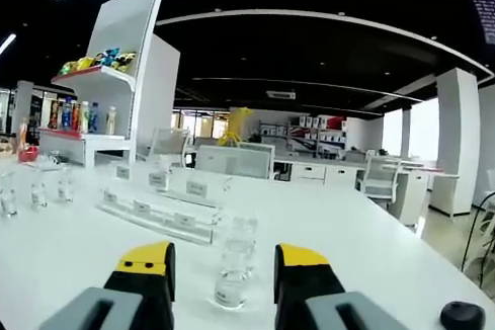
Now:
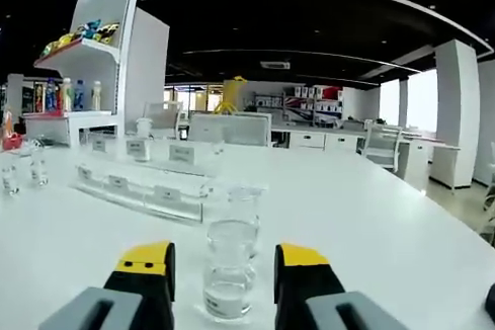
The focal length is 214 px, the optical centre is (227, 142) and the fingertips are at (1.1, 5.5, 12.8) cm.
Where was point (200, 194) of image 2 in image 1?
[212, 222]
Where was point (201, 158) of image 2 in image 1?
[213, 194]
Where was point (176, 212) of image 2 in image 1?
[191, 234]
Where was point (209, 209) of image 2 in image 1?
[217, 233]
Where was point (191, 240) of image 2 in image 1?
[202, 256]
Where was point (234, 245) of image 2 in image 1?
[237, 256]
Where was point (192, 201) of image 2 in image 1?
[205, 227]
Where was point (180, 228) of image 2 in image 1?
[193, 246]
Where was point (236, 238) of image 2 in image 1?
[239, 251]
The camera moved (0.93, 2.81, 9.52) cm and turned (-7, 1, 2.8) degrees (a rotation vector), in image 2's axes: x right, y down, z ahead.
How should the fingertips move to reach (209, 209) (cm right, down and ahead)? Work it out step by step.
Same point in image 1: (217, 233)
Lens distortion: small
With the camera's turn undone = (217, 233) rotated by (7, -1, -2.8) degrees = (217, 204)
Disparity in x = 217 − 209 = 8 px, too small to triangulate
Depth by eye ≈ 34.8 cm
Right of the camera ≈ -3.1 cm
Down from the camera ≈ 11.2 cm
From the fingertips = (right, down, depth) − fingertips = (-3.1, 11.2, 34.8) − (1.1, 5.5, 12.8) = (-4.2, 5.7, 22.0) cm
Would closing now pinch that exact spot? no
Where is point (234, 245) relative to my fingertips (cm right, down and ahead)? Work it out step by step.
Same point in image 1: (237, 256)
Lens distortion: too large to triangulate
Depth by eye ≈ 14.2 cm
Right of the camera ≈ 0.5 cm
Down from the camera ≈ 7.4 cm
From the fingertips = (right, down, depth) − fingertips = (0.5, 7.4, 14.2) − (1.1, 5.5, 12.8) = (-0.6, 1.9, 1.4) cm
Would closing now pinch that exact spot? no
